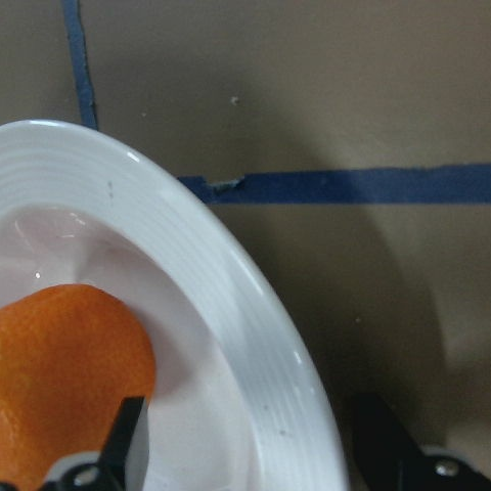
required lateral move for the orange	left
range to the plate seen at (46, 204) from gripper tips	10 cm
